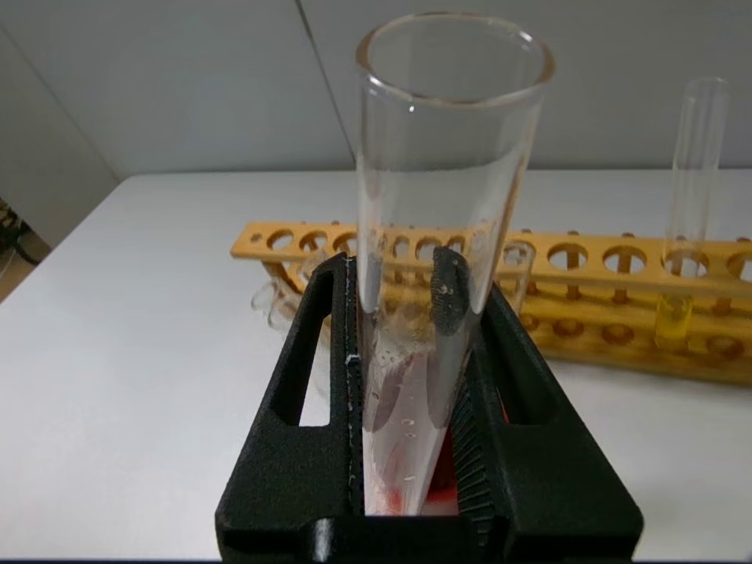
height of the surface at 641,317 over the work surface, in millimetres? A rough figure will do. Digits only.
16
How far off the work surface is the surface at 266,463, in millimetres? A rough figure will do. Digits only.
243
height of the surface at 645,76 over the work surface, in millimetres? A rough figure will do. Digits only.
90
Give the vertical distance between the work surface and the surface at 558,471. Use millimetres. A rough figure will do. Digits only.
233
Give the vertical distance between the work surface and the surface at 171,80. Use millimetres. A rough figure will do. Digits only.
135
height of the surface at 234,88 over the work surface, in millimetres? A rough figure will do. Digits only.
116
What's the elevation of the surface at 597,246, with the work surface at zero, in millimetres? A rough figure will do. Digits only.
88
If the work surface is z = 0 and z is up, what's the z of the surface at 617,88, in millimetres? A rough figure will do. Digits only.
82
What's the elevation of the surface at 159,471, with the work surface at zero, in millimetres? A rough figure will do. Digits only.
0
